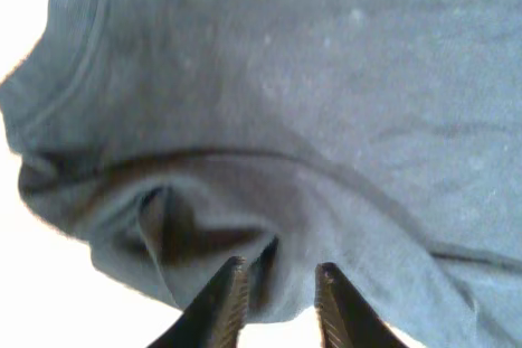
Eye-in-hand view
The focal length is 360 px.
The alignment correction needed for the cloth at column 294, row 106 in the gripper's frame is 0.6 cm to the right and 0.9 cm up.
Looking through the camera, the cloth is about 18.7 cm away.
